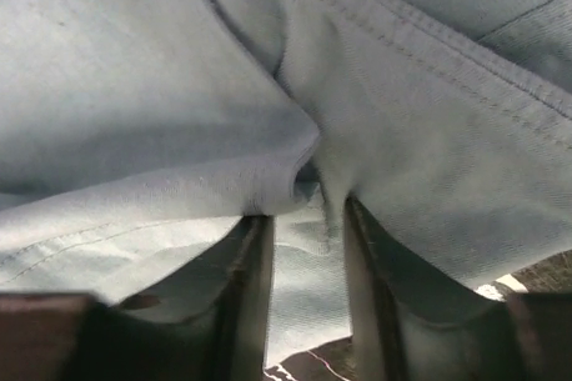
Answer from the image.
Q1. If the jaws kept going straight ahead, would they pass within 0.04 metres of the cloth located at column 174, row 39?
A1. No

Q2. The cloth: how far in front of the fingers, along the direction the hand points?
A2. 0.021 metres

